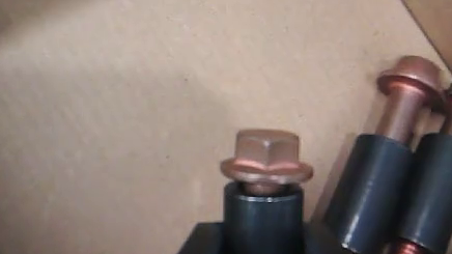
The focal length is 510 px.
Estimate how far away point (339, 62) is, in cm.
17.2
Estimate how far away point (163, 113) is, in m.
0.159
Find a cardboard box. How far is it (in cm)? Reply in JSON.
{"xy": [96, 73], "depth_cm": 15.8}
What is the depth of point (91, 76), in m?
0.158
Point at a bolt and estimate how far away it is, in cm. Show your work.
Location: (413, 85)
Opposite edges: (408, 142), (411, 56)
Size in pixels = √((411 - 408)² + (142 - 56)²) = 86 px
Real size ≈ 2.7 cm
Depth = focal length × real size / size in pixels = 510 × 2.7 / 86 = 16.0 cm
